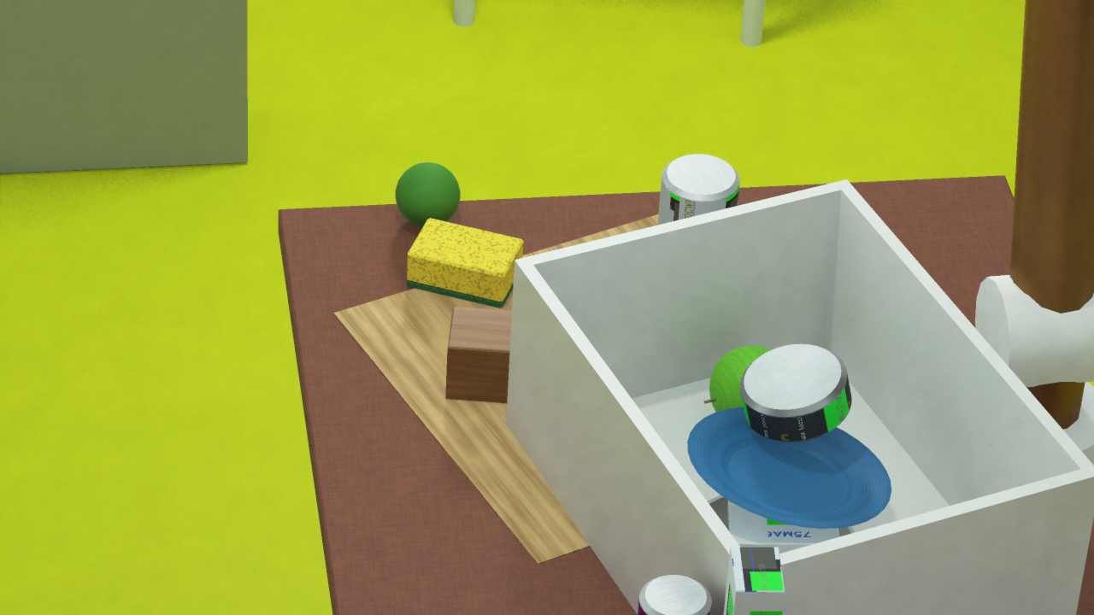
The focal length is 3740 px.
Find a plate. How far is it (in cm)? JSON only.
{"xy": [790, 473], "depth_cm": 291.3}
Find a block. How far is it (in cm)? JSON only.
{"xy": [479, 354], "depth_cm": 306.3}
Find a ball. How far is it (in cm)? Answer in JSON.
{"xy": [427, 193], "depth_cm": 324.3}
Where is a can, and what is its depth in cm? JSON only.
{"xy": [796, 393], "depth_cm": 291.1}
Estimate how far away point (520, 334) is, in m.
2.995
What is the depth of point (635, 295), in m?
3.034
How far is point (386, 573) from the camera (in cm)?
292.4
